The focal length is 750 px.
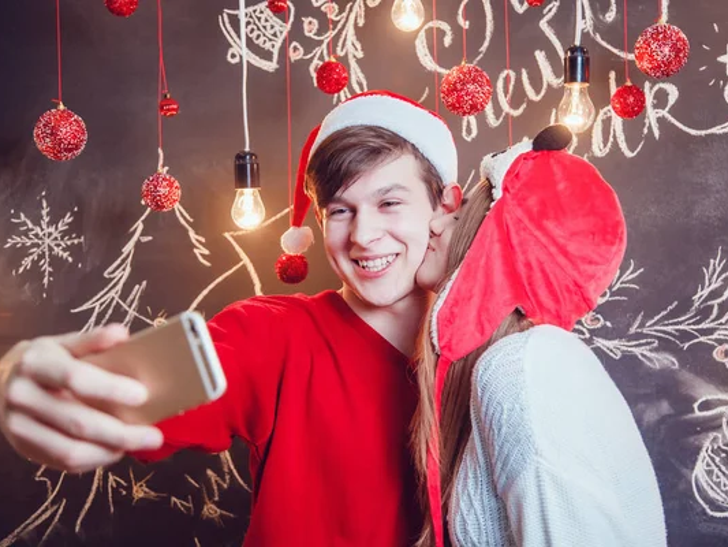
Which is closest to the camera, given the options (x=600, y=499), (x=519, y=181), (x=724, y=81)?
(x=600, y=499)

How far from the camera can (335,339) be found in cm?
125

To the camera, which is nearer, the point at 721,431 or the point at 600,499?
the point at 600,499

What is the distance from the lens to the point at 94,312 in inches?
74.5

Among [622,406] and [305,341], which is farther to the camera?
[305,341]

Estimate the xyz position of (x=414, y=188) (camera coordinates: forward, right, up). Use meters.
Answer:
(1.26, 0.09, 0.14)

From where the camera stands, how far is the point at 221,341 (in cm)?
114

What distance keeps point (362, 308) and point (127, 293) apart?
2.77ft

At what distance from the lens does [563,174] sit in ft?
3.54

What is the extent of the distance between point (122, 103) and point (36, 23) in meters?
0.30

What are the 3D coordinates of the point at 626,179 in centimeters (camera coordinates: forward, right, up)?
(180, 63, 23)

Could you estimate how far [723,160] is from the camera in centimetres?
178

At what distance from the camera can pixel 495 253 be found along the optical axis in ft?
3.53

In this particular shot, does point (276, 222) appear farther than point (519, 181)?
Yes

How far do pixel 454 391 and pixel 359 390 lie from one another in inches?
7.0

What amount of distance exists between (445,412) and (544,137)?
432mm

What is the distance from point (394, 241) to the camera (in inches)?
48.0

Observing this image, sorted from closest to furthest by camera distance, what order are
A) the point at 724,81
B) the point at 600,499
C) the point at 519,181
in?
1. the point at 600,499
2. the point at 519,181
3. the point at 724,81

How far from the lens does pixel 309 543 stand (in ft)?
3.77

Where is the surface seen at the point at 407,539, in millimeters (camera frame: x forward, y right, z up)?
(1158, 68, -412)

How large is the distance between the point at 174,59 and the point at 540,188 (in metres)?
1.17

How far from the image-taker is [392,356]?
125 cm

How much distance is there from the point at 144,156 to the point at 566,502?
4.65ft
